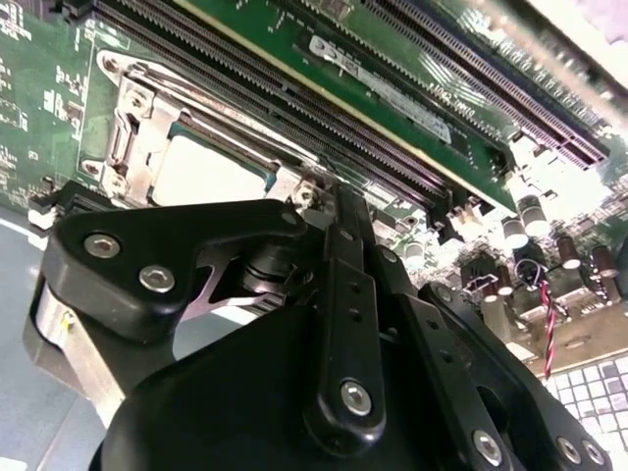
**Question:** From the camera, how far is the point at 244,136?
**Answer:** approximately 14.2 cm

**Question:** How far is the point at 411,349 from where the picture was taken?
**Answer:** approximately 8.3 cm

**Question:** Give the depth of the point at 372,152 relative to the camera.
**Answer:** approximately 13.6 cm

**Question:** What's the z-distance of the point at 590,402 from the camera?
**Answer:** approximately 22.0 cm

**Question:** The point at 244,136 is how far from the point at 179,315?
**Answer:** approximately 8.7 cm

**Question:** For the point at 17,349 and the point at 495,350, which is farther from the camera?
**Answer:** the point at 17,349

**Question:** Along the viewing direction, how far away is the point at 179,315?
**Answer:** approximately 7.2 cm

